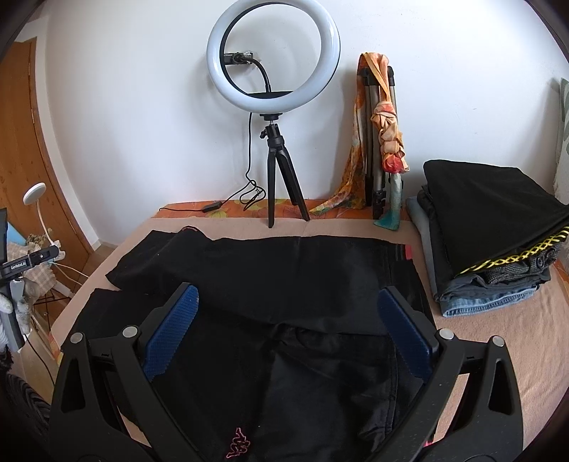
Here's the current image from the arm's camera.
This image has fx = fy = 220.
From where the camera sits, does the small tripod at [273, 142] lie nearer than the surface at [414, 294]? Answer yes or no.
No
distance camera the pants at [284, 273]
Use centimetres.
Around 33.9 cm
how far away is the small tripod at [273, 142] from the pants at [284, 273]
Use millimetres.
Around 242 mm
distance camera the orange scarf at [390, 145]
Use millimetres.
Around 319 mm
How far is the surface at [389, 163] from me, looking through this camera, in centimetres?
Around 33.4 cm
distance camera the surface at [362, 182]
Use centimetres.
Around 44.3 cm
